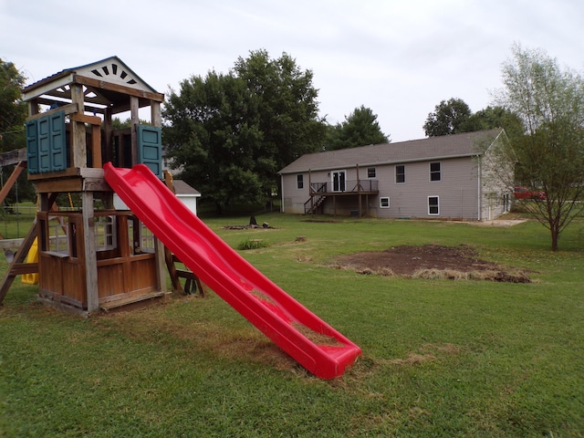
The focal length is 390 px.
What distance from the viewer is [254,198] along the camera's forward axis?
3350 centimetres

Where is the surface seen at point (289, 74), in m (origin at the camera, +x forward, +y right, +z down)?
(39.59, -0.23, -14.75)

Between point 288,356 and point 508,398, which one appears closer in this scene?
point 508,398

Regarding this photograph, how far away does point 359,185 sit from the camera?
2719 cm

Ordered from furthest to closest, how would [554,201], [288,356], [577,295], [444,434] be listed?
[554,201]
[577,295]
[288,356]
[444,434]

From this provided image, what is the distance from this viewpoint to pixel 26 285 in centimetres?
808

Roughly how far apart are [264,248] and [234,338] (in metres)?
8.72

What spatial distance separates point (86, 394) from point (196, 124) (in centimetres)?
3178

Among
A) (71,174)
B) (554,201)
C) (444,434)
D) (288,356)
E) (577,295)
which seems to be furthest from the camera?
(554,201)

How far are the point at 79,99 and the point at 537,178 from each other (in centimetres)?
1272

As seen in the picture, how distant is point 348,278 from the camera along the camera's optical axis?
8070 millimetres

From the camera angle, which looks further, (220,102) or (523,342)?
(220,102)

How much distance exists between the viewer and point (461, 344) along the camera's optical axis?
4.39 meters

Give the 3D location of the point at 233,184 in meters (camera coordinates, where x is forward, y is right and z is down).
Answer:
(33.09, -5.02, -2.92)

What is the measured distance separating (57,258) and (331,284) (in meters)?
4.77

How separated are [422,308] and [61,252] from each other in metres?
5.78

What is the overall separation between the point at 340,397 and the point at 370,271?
18.6 ft

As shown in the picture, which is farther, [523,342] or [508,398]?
[523,342]

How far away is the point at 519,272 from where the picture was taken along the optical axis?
28.5 ft

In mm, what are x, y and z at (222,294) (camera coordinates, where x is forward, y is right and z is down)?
(3980, -716, 772)

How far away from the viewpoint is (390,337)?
4.62m

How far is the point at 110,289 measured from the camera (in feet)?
19.7

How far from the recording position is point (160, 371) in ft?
12.4
